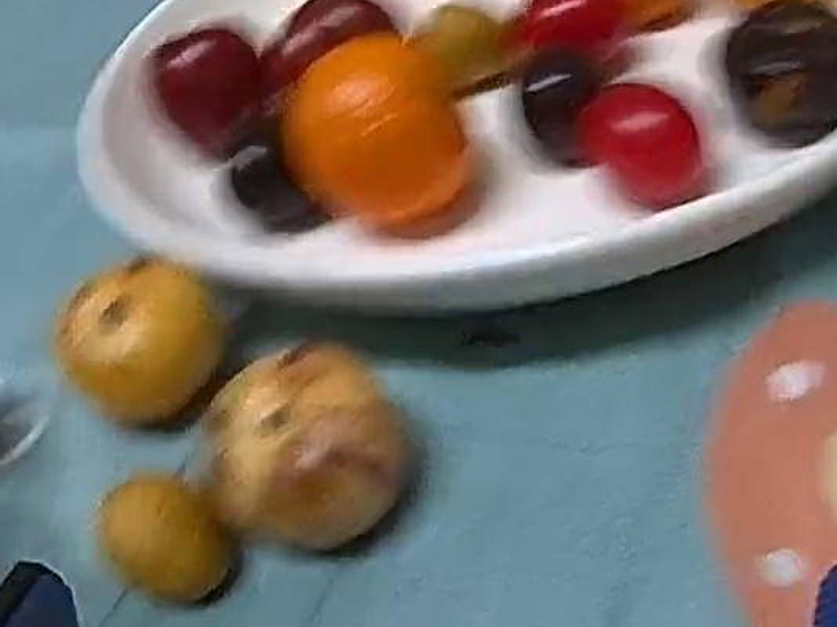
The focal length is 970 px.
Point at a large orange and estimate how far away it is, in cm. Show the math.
Location: (372, 132)
Opposite edges: (335, 47), (412, 229)
Apparent size = sqrt((412 - 335)^2 + (229 - 47)^2) = 198 px
Real size: about 4.7 cm
Distance = focal length * real size / apparent size = 970 * 4.7 / 198 = 23.0 cm
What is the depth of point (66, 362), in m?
0.208
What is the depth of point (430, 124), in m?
0.218
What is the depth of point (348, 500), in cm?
17.4
